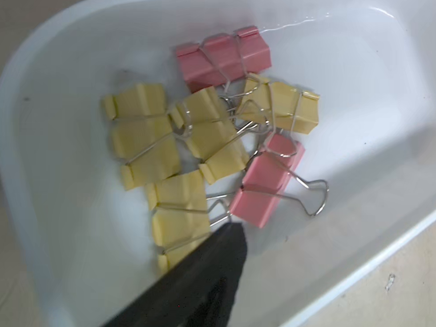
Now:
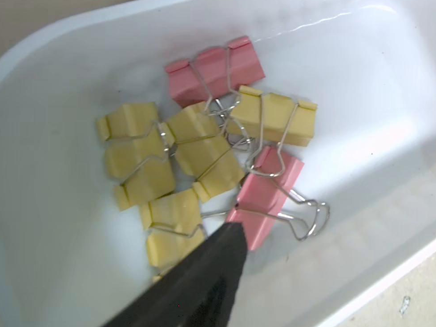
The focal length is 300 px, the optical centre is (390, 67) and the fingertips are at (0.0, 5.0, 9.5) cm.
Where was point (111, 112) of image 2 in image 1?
[120, 92]
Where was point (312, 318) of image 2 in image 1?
[308, 295]
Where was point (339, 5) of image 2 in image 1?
[342, 4]
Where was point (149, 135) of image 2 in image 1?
[164, 114]
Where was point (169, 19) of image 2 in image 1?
[194, 4]
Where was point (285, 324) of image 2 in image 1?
[286, 298]
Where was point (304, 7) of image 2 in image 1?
[312, 3]
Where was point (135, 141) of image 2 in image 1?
[148, 120]
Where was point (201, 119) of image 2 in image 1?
[215, 102]
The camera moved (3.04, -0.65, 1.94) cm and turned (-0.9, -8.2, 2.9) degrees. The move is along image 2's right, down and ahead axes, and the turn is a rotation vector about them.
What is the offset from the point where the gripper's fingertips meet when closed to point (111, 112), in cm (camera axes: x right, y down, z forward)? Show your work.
In image 1: (120, 92)
Lens distortion: small
With the camera's turn undone = (120, 92) rotated by (0.9, 8.2, -2.9) degrees = (191, 96)
Shift in x = 191 - 111 = 80 px
Pixels from centre = 191 - 390 = -199 px
Depth = (focal length · move right - pixels from centre · move ahead) / shift = (300 · 3.04 - (-199) · 1.94) / 80 = (912 - (-386.06)) / 80 = 1298.06 / 80 = 16.2 cm
Right of the camera = (x - centre x) · depth / focal length = (111 - 390) · 16.2 / 300 = -15.1 cm
Down from the camera = (y - centre y) · depth / focal length = (112 - 67) · 16.2 / 300 = 2.4 cm
From the fingertips = (right, down, depth) - fingertips = (-15.1, 2.4, 16.2) - (0.0, 5.0, 9.5) = (-15.1, -2.6, 6.7) cm
Between the fingers? no
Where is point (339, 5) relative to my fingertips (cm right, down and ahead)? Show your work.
In image 1: (342, 4)
Lens distortion: small
With the camera's turn undone = (342, 4) rotated by (0.9, 8.2, -2.9) degrees = (382, 1)
Shift in x = 382 - 339 = 43 px
Pixels from centre = 382 - 390 = -8 px
Depth = (focal length · move right - pixels from centre · move ahead) / shift = (300 · 3.04 - (-8) · 1.94) / 43 = (912 - (-15.52)) / 43 = 927.52 / 43 = 21.6 cm
Right of the camera ≈ -3.7 cm
Down from the camera ≈ -4.2 cm
From the fingertips = (right, down, depth) - fingertips = (-3.7, -4.2, 21.6) - (0.0, 5.0, 9.5) = (-3.7, -9.2, 12.1) cm
Between the fingers? no
